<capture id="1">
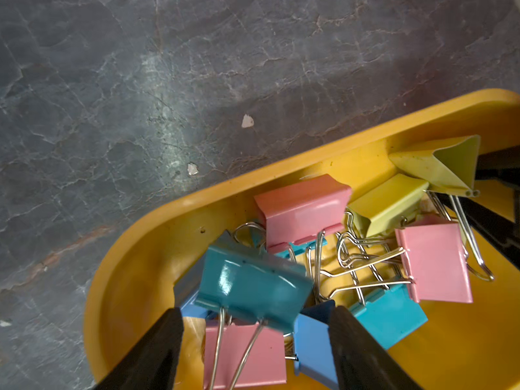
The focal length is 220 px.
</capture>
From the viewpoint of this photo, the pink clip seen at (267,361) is 12.8 cm away.
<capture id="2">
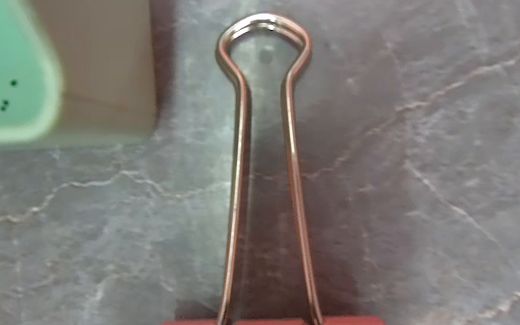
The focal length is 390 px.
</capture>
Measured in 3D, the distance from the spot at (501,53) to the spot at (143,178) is 9.0 cm.
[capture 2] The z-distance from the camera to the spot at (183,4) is 9.6 cm.
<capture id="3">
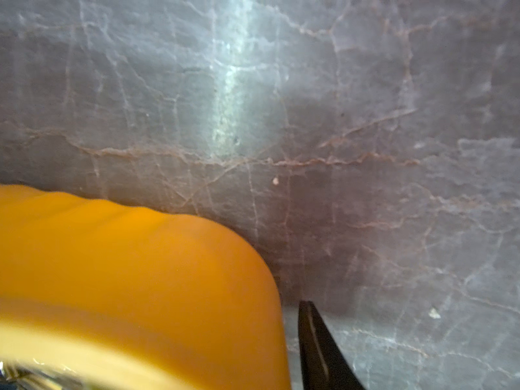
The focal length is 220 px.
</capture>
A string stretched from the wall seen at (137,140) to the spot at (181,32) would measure 4.1 cm.
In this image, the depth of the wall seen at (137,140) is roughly 9.0 cm.
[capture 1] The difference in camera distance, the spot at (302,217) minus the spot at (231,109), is -2.7 cm.
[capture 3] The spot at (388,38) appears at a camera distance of 7.2 cm.
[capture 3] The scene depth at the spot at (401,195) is 8.6 cm.
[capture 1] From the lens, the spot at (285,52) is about 15.2 cm away.
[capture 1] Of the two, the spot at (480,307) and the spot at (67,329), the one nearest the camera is the spot at (67,329).
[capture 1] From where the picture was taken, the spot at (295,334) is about 15.5 cm away.
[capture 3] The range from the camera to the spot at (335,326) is 10.6 cm.
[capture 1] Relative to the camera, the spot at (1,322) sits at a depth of 13.1 cm.
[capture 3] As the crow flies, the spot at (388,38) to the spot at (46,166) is 14.1 cm.
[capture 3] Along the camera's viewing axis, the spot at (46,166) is 9.6 cm out.
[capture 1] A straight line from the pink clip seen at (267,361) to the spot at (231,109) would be 14.8 cm long.
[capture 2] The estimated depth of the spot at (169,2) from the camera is 9.6 cm.
